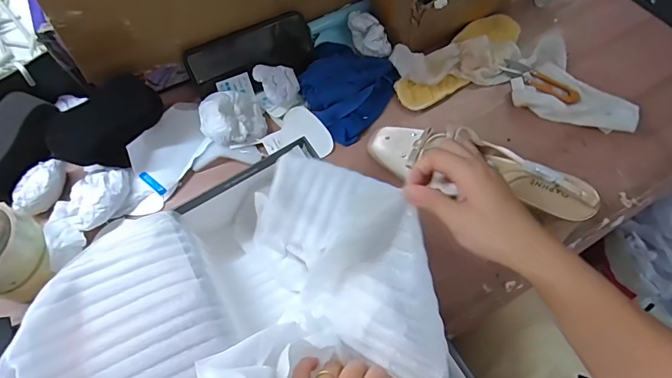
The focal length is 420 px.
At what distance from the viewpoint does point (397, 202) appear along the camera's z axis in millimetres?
364

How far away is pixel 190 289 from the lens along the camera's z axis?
368 mm

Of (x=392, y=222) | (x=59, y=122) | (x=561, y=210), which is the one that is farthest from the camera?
(x=59, y=122)

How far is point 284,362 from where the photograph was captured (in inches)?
13.83

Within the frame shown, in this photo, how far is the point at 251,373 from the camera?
12.78 inches

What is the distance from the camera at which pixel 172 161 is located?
517 mm

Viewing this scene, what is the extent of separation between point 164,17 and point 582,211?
500 mm

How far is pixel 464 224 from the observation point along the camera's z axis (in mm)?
330

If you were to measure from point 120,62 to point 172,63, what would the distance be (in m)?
0.06

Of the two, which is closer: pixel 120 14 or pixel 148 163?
pixel 120 14

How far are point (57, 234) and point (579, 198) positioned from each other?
548mm

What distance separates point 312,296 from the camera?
389 millimetres

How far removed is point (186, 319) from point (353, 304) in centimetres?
14.2

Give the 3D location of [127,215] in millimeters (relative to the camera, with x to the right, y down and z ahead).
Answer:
(-255, 32, 507)

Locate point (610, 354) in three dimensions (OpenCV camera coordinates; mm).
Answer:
(194, 116, 304)

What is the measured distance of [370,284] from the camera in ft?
1.19

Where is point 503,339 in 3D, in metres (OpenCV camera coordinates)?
(0.200, 0.180, 0.511)

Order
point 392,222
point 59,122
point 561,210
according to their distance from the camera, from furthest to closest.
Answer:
point 59,122, point 561,210, point 392,222

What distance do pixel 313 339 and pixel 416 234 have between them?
13.2 centimetres

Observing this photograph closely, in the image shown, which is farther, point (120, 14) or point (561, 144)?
point (561, 144)

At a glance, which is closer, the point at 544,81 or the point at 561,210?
the point at 561,210

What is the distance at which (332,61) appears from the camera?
0.56m

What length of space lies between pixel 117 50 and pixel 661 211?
0.77 meters
